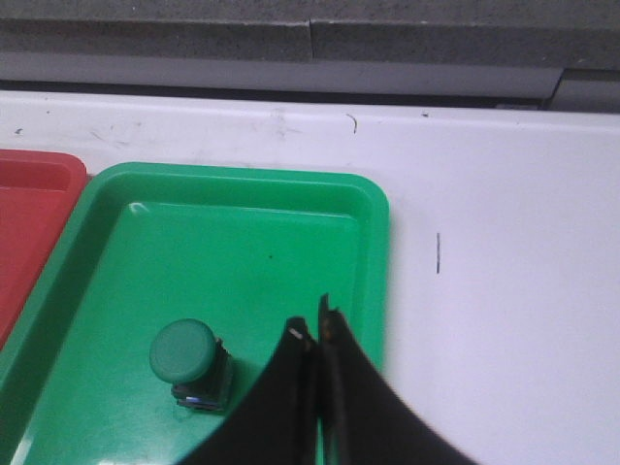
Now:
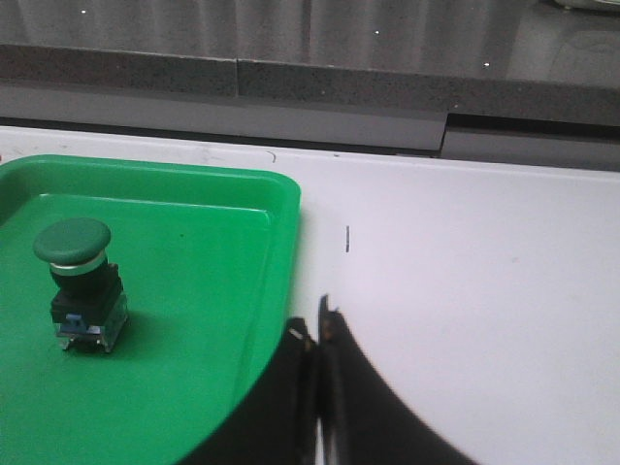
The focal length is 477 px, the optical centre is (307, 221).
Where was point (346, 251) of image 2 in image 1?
[437, 273]
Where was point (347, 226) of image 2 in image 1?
[438, 234]
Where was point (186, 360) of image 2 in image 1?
hidden
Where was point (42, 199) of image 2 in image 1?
[133, 211]
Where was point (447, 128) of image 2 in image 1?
[564, 77]
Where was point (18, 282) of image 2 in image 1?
[134, 325]
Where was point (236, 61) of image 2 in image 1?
[309, 24]
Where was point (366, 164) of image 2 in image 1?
[460, 128]
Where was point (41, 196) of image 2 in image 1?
[131, 204]
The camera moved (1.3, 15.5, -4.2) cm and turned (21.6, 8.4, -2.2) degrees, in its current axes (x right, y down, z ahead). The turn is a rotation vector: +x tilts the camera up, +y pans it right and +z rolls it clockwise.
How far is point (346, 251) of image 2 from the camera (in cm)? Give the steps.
Match in image 1: (437, 273)
Lens distortion: small
Corrected for the turn = (437, 273) rotated by (-21.6, -8.4, 2.2) degrees = (369, 472)
Parallax in y = 472 - 251 = 221 px
Pixels from centre = 472 - 221 = 251 px
Depth = (focal length * move down - pixels from centre * move ahead) / parallax = (477 * 15.5 - 251 * (-4.2)) / 221 = (7393.5 - (-1054.2)) / 221 = 8447.7 / 221 = 38.2 cm
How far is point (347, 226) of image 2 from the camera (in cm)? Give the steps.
Match in image 1: (438, 234)
Lens distortion: small
Corrected for the turn = (438, 234) rotated by (-21.6, -8.4, 2.2) degrees = (368, 426)
Parallax in y = 426 - 226 = 200 px
Pixels from centre = 426 - 221 = 205 px
Depth = (focal length * move down - pixels from centre * move ahead) / parallax = (477 * 15.5 - 205 * (-4.2)) / 200 = (7393.5 - (-861)) / 200 = 8254.5 / 200 = 41.3 cm
